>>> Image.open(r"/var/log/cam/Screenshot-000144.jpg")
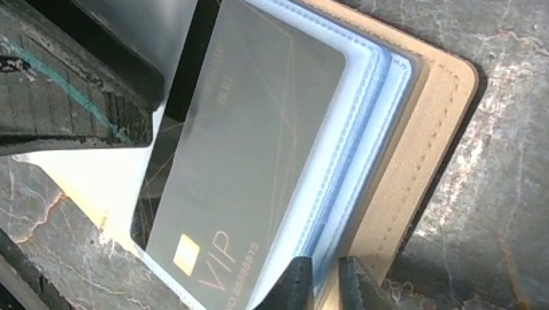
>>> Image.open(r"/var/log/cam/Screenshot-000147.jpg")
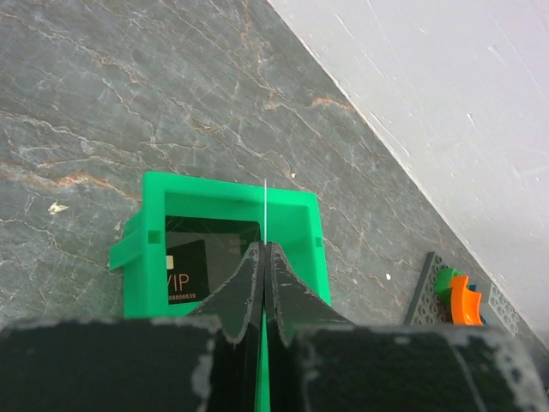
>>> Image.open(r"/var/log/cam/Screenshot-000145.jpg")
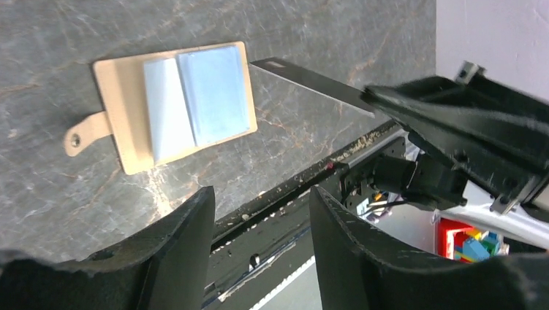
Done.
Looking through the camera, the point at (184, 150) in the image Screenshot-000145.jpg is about 32 cm away.
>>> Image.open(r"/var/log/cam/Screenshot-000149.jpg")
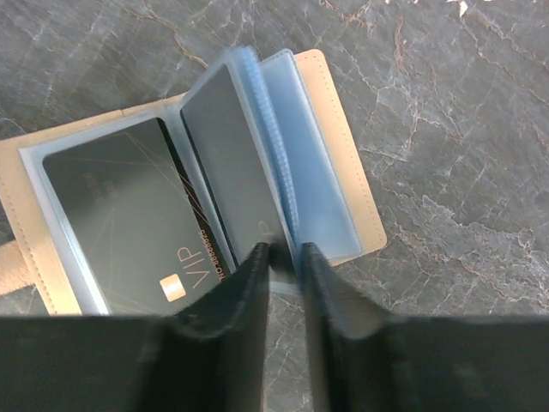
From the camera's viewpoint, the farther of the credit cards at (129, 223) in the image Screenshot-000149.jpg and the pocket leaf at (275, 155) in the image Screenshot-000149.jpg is the credit cards.
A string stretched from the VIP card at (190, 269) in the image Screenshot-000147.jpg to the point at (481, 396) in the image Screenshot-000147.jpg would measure 22 cm.
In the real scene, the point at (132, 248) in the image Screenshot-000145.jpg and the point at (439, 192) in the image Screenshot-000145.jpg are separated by 48 cm, point to point.
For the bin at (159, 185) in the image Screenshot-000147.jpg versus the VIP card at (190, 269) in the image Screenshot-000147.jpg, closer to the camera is the bin.
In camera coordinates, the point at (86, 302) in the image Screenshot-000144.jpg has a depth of 23 cm.
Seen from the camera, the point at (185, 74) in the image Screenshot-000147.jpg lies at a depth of 32 cm.
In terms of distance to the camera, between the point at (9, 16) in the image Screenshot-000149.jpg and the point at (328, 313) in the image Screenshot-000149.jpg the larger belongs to the point at (9, 16) in the image Screenshot-000149.jpg.
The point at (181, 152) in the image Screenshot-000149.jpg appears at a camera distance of 17 cm.
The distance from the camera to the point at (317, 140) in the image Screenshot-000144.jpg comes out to 15 cm.
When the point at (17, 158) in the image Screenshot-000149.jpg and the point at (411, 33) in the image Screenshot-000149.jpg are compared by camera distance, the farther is the point at (411, 33) in the image Screenshot-000149.jpg.
